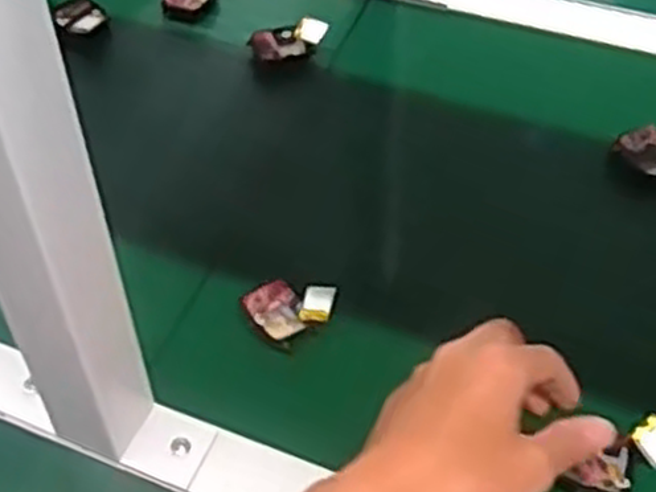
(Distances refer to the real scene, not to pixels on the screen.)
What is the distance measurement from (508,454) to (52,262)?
8.35 inches

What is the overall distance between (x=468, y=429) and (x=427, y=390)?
2.9 cm

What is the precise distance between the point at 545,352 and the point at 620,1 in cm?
41.3

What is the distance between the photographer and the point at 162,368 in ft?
1.800

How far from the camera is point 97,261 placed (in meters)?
0.421

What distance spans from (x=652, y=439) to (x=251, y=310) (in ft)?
0.744

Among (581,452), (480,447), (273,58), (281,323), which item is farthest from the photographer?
(273,58)

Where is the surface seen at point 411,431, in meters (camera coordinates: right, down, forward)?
(0.037, 0.081, 0.429)

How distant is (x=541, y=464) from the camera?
1.445ft

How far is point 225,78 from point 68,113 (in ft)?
1.266

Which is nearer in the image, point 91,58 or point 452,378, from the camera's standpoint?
point 452,378

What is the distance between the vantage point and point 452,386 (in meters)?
0.443

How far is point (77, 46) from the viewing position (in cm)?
73.3

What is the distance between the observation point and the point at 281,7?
774 millimetres

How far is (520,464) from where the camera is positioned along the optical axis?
1.416ft

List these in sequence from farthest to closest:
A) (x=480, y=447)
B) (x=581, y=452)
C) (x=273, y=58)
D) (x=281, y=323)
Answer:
(x=273, y=58)
(x=281, y=323)
(x=581, y=452)
(x=480, y=447)

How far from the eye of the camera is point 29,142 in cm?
35.1

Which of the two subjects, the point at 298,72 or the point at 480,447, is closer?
the point at 480,447

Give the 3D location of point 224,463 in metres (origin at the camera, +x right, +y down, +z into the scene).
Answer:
(-0.055, 0.114, 0.510)

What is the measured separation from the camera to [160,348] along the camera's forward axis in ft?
1.818

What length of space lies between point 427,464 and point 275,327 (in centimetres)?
17.1

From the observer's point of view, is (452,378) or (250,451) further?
(250,451)

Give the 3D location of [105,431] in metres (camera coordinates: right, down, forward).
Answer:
(-0.111, 0.092, 0.480)
